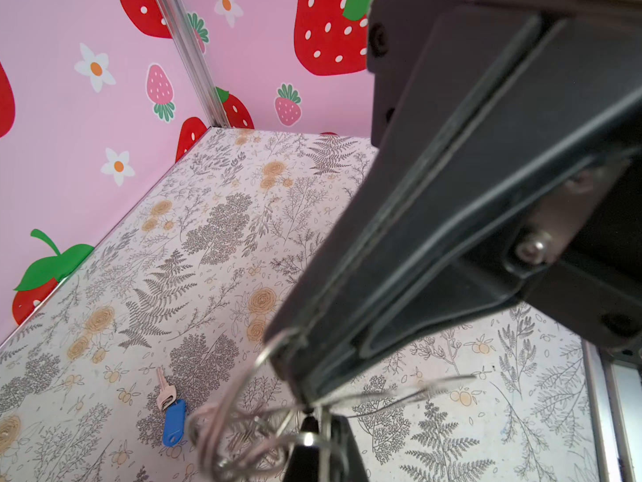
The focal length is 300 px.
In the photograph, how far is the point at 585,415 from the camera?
26.4cm

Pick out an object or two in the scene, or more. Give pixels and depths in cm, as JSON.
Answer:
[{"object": "blue tag", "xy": [170, 410], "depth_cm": 32.1}]

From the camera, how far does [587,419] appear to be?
0.26m

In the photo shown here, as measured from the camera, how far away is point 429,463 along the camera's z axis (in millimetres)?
260

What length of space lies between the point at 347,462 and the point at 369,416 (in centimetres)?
25.7

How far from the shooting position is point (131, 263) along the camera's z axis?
0.49m

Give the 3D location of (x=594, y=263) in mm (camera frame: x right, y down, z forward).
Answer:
(75, 6, 79)

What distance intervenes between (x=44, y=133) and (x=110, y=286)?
241 mm

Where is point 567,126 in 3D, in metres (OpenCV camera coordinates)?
(0.040, -0.017, 0.048)

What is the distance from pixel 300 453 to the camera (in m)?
0.07

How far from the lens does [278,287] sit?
1.346ft

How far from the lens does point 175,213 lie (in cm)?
55.0

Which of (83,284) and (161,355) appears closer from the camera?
(161,355)

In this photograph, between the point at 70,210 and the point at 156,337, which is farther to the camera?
the point at 70,210

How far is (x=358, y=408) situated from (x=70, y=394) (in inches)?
13.85

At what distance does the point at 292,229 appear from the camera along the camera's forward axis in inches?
18.81

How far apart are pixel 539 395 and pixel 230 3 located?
75.4 cm

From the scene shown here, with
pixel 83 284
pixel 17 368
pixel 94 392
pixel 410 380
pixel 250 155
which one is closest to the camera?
pixel 410 380
